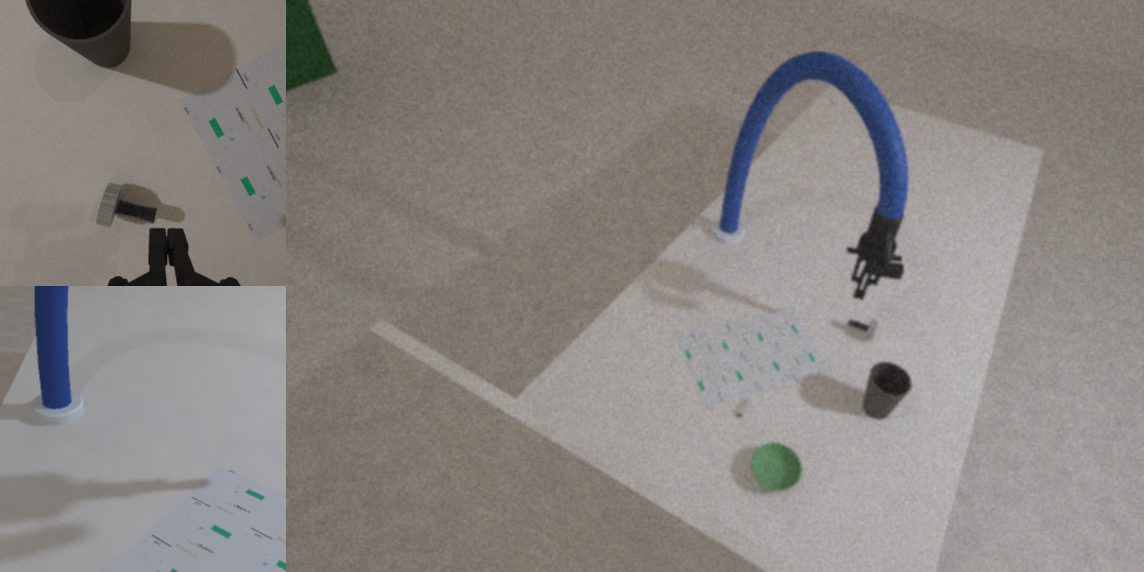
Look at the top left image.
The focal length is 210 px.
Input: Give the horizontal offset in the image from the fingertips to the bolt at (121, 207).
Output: left: 4.4 centimetres
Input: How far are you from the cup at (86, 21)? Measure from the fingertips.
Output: approx. 24.5 centimetres
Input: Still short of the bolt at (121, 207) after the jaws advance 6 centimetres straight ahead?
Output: yes
